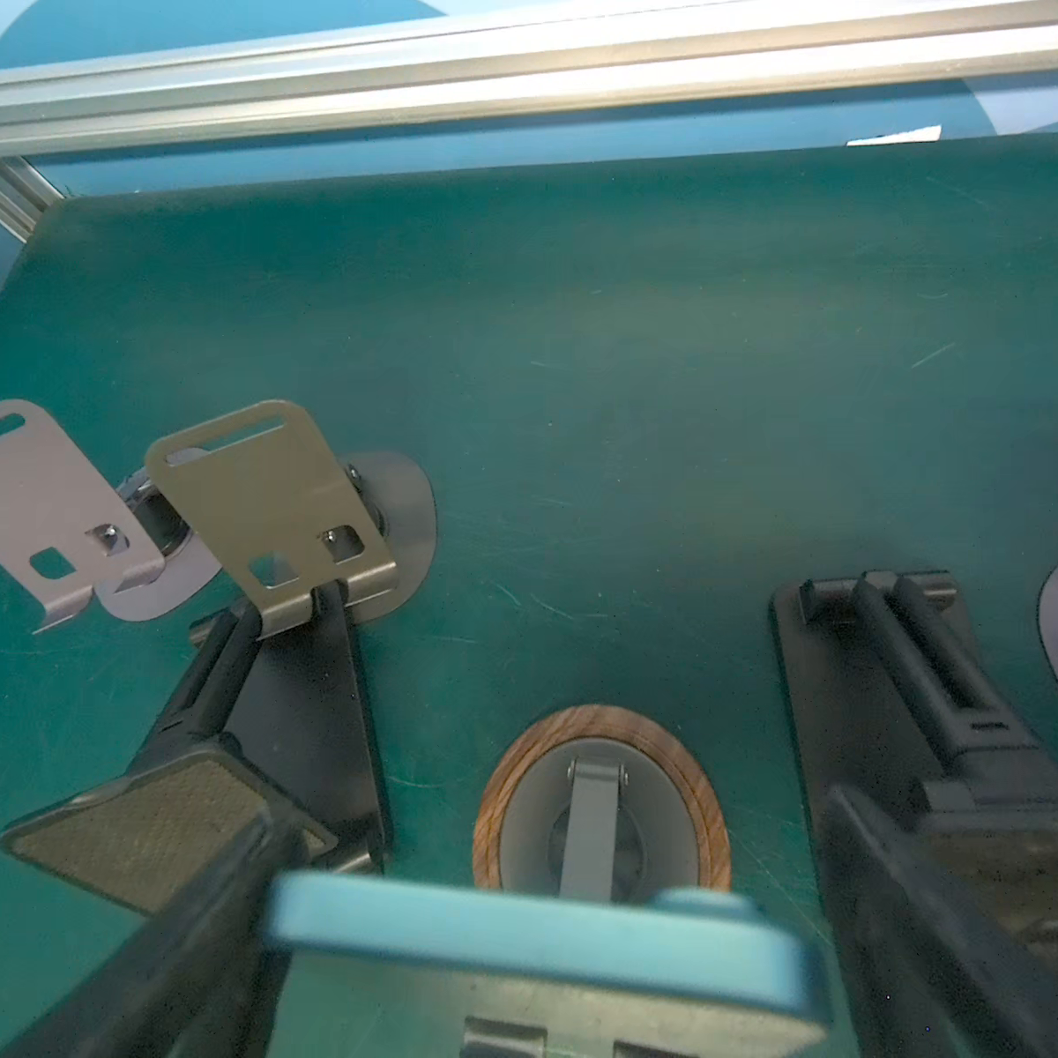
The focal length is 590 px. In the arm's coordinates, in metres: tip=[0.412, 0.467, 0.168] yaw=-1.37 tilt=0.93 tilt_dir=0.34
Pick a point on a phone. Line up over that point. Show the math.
Phone: at (524, 935)
Where the gripper would land: (609, 810)
Gap right in the picture ≈ 0.002 m
Gap up in the picture ≈ -0.010 m
Picture right, in the arm's axes = (cos(yaw), sin(yaw)) = (cos(-1.37), sin(-1.37)) = (0.199, -0.980)
Picture up, in the arm's axes = (-sin(yaw), cos(yaw)) = (0.980, 0.199)
Move = gap right × picture right + gap up × picture up = 0.002 × (0.199, -0.980) + (-0.010) × (0.980, 0.199) = (-0.009, -0.004) m
New position = tip + move = (0.412, 0.467) + (-0.009, -0.004) = (0.403, 0.463) m
Length of the move = √((-0.009)² + (-0.004)²) = 0.010 m
Already lined up (within 0.02 m)? 0.010 < 0.02, so yes
